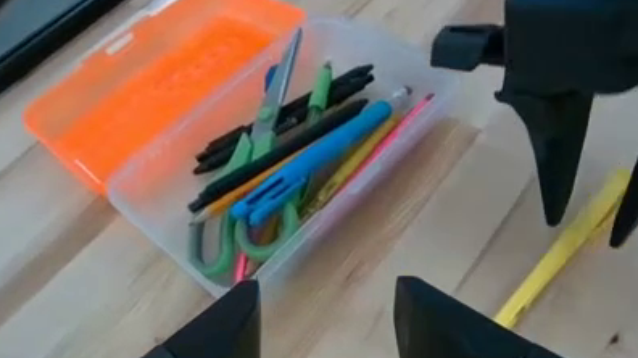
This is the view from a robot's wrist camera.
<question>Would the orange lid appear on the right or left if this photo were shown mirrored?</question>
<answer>right</answer>
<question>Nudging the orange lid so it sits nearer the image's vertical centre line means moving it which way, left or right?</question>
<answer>right</answer>
